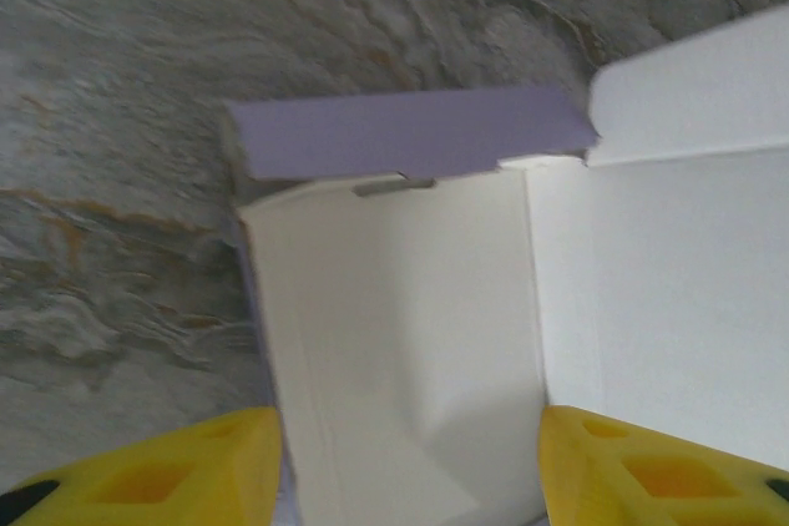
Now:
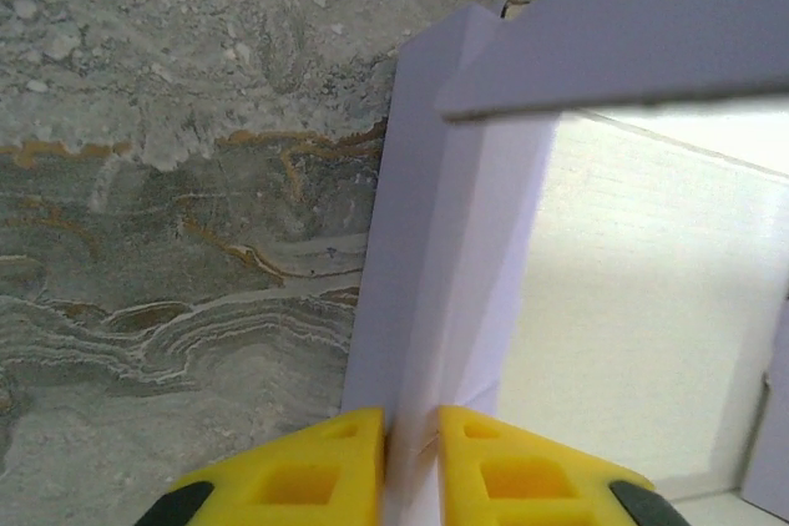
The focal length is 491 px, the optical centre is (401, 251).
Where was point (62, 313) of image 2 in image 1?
[157, 310]
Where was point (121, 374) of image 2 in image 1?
[175, 352]
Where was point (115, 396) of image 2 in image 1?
[168, 364]
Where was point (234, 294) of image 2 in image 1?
[248, 321]
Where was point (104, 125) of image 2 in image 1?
[208, 218]
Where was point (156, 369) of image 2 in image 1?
[194, 354]
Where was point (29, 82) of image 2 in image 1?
[180, 192]
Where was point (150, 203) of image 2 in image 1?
[218, 262]
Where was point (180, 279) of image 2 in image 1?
[222, 306]
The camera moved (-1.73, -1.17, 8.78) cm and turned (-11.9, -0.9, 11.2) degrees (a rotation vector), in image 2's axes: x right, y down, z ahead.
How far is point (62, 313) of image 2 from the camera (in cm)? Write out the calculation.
Match in image 1: (157, 310)
Lens distortion: small
Corrected for the turn = (157, 310) rotated by (11.9, 0.9, -11.2) degrees = (175, 253)
Shift in x = 175 − 62 = 113 px
Pixels from centre = 175 − 401 = -226 px
Depth = (focal length × move right − pixels from centre × move ahead) ÷ shift = (491 × (-1.73) − (-226) × 8.78) ÷ 113 = (-849.43 − (-1984.28)) ÷ 113 = 1134.85 ÷ 113 = 10.0 cm
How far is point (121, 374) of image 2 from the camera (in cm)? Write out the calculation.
Match in image 1: (175, 352)
Lens distortion: small
Corrected for the turn = (175, 352) rotated by (11.9, 0.9, -11.2) degrees = (204, 288)
Shift in y = 288 − 374 = -86 px
Pixels from centre = 288 − 251 = 37 px
Depth = (focal length × move down − pixels from centre × move ahead) ÷ shift = (491 × (-1.17) − 37 × 8.78) ÷ (-86) = (-574.47 − 324.86) ÷ (-86) = -899.33 ÷ (-86) = 10.5 cm
